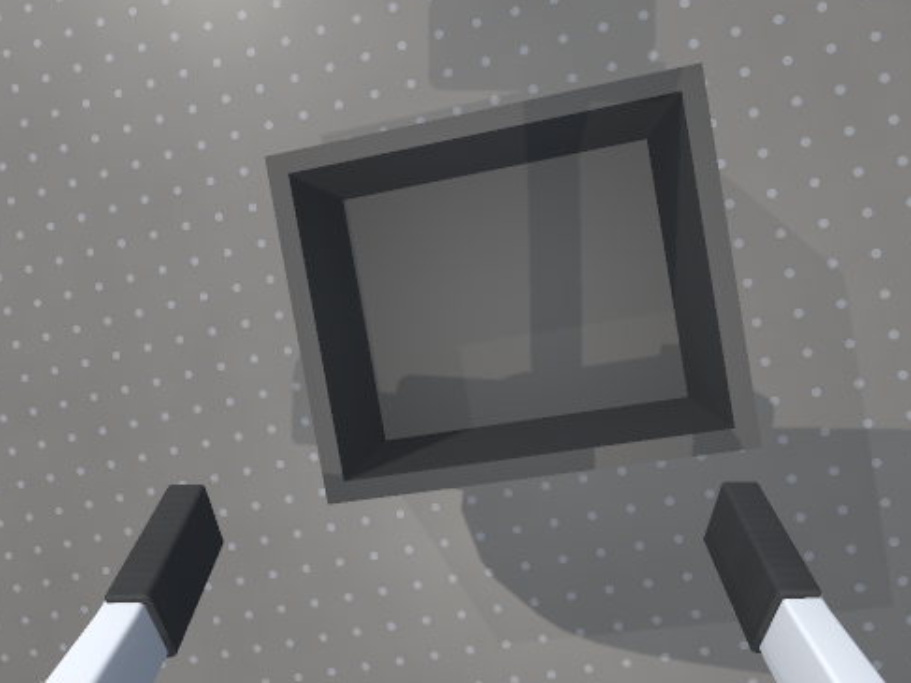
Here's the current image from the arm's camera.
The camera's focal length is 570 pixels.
To face the tray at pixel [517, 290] head-on, the hand should translate 1.7 cm right and 1.1 cm up.
The distance from the fingertips to pixel [161, 440] is 13.6 cm.
The camera is separated from the tray by 18.1 cm.
The gripper, to aim squarely at pixel [780, 58], must move in the image up.
I can touch pixel [702, 438] with my fingertips by moving 5.7 cm right, 0.2 cm up and 2.0 cm forward.
Along the gripper's pointing direction, pixel [780, 58] lies ahead of the fingertips by 10.6 cm.
